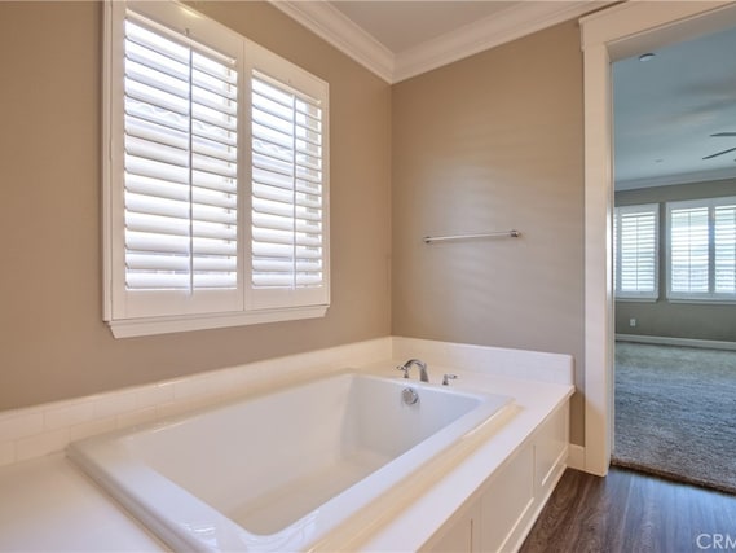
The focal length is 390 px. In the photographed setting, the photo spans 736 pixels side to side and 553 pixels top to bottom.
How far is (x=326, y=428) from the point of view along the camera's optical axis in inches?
79.7

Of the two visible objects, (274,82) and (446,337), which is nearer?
(274,82)

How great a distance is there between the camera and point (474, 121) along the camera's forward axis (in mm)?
2527

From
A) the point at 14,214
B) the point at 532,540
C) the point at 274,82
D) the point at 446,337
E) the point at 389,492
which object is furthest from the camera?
the point at 446,337

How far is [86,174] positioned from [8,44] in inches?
16.3

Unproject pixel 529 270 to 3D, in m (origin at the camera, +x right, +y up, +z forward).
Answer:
(0.96, 0.04, 2.30)

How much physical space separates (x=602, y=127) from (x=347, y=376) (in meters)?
1.93

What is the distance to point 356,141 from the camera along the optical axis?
8.52 ft

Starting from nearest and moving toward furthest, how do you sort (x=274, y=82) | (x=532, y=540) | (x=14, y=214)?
(x=14, y=214) → (x=532, y=540) → (x=274, y=82)

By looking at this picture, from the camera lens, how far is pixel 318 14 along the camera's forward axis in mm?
2212

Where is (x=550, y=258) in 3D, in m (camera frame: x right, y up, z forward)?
(1.06, 0.10, 2.23)

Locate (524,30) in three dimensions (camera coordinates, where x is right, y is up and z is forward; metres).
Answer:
(0.94, 1.47, 2.31)

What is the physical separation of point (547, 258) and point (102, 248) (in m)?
2.17

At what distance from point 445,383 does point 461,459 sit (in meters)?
0.82

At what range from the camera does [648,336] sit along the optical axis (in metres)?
6.29

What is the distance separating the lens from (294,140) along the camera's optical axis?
2.09 m

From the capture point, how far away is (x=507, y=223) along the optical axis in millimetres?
2383

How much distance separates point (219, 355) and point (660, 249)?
6.88 meters

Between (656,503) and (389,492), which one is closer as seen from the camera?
(389,492)

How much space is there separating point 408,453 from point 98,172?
4.77ft

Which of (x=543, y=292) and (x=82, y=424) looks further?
(x=543, y=292)

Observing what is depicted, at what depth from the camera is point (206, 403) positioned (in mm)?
1721

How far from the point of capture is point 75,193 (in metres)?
1.36
